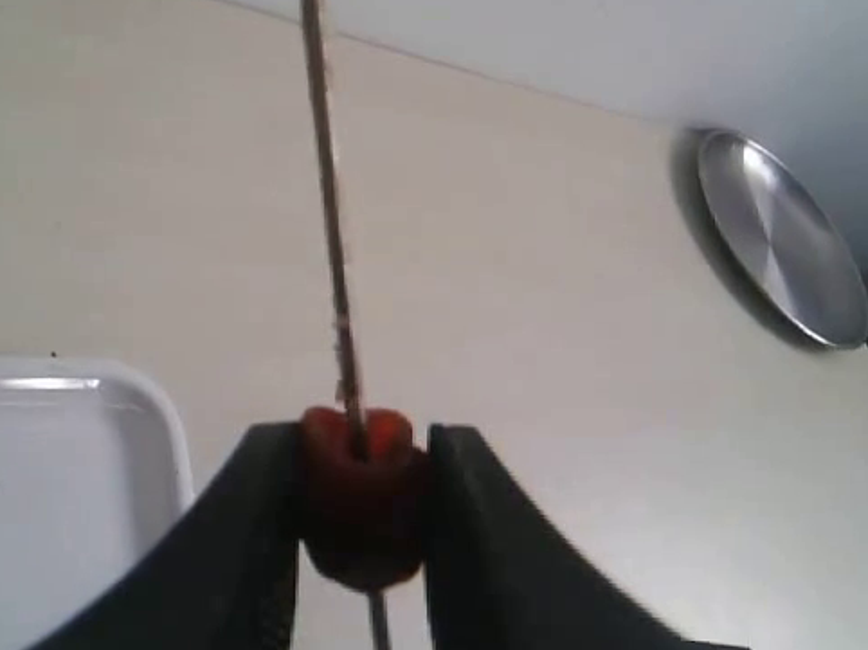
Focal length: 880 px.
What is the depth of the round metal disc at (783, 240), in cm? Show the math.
Actual size ≈ 20.9 cm
Endpoints: (704, 138), (863, 343)
Size in the image = √((863 - 704)² + (343 - 138)²) = 259 px
Distance = focal length × actual size / size in the image = 880 × 20.9 / 259 = 71.0 cm
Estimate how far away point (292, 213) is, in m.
0.437
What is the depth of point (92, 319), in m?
0.344
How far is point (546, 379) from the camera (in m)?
0.487
